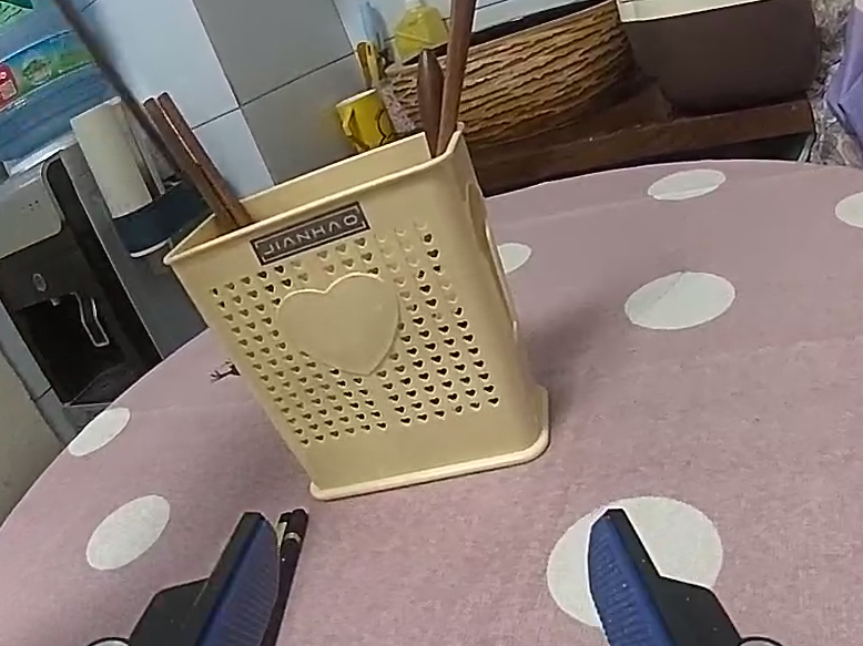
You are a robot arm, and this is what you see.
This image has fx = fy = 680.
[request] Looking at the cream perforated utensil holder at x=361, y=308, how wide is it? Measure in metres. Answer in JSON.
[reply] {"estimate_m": 0.135}
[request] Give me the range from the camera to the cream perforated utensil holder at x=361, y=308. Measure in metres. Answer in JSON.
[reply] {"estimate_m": 0.294}
